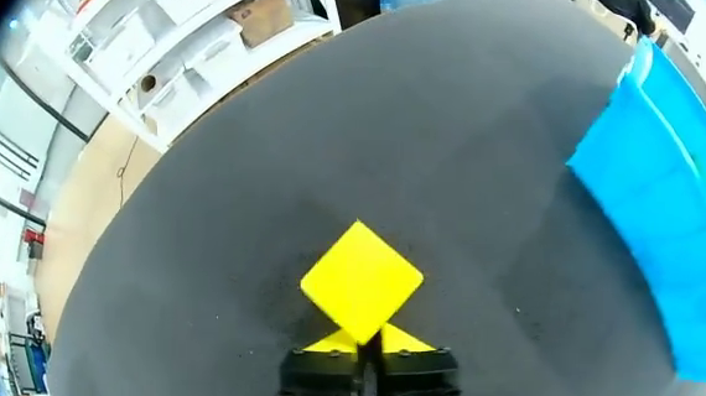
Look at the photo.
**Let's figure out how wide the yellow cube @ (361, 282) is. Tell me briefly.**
Measured across, the yellow cube @ (361, 282) comes to 0.036 m.

